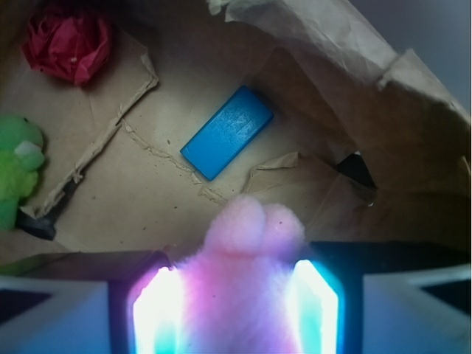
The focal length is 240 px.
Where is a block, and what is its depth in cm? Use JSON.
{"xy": [226, 132], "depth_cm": 17.8}
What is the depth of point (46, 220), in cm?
18.6
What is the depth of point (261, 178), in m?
0.184
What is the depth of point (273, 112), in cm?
18.4
